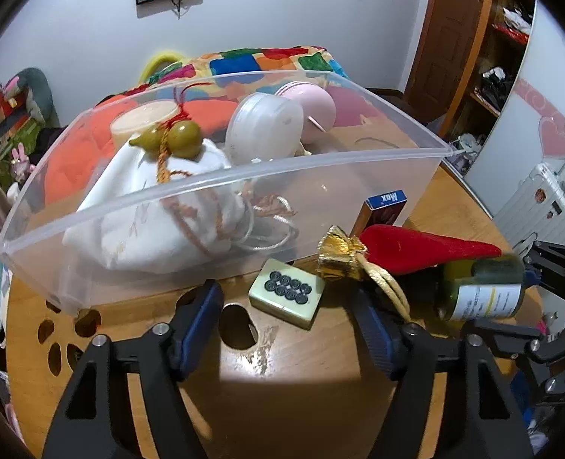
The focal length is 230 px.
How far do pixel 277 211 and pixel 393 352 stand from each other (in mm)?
75

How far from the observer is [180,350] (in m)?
0.067

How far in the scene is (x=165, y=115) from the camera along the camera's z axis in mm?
124

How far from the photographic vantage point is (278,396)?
0.300ft

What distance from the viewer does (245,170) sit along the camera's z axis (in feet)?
0.256

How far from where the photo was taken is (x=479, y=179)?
94.8 cm

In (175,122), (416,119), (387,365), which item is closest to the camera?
(387,365)

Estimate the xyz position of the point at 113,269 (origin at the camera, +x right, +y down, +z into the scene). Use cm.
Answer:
(-8.6, 2.1, 9.3)

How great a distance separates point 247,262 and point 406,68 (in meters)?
2.541

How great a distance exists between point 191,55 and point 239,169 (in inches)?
63.72

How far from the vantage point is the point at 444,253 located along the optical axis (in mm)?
82

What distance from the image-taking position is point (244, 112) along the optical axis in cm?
13.9

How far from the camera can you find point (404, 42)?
1400 mm

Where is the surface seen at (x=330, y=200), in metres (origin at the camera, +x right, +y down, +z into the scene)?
(0.023, -0.014, 0.107)

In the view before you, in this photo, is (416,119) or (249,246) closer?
(249,246)

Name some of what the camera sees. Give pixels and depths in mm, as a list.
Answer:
- red velvet pouch [418, 247]: 88 mm
- white drawstring bag [156, 214]: 85 mm
- round white container [265, 130]: 142 mm
- mahjong tile [287, 294]: 111 mm
- cream cylinder [141, 124]: 117 mm
- olive gourd charm [174, 141]: 92 mm

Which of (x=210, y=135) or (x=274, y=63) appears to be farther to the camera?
(x=274, y=63)

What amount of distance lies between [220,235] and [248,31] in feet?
5.436
